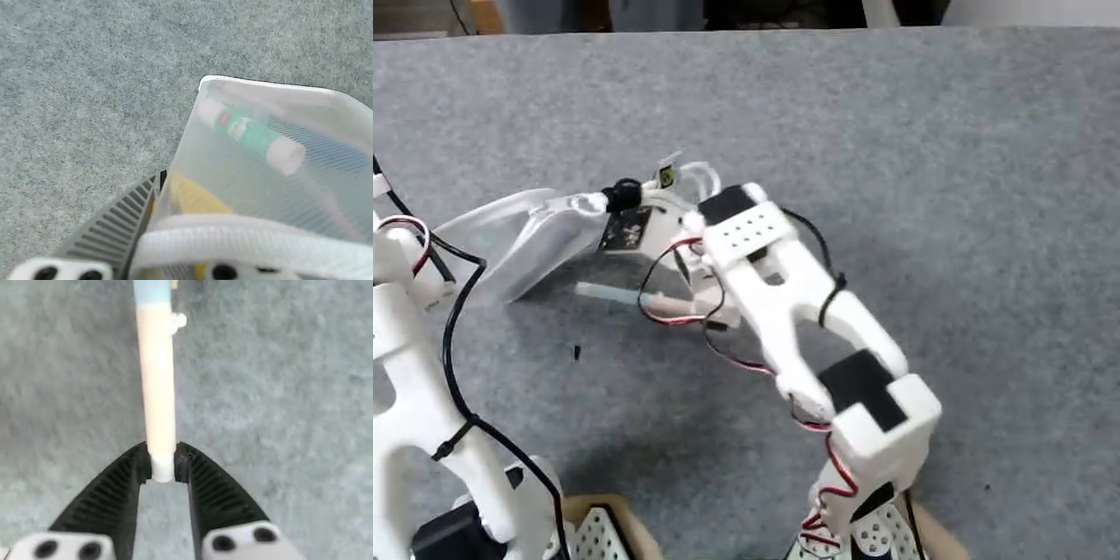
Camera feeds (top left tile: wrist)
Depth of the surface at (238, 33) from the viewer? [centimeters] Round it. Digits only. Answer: 23
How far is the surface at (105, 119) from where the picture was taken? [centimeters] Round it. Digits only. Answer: 23
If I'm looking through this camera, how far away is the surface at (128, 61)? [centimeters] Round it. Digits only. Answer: 22
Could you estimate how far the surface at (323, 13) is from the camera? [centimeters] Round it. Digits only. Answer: 24
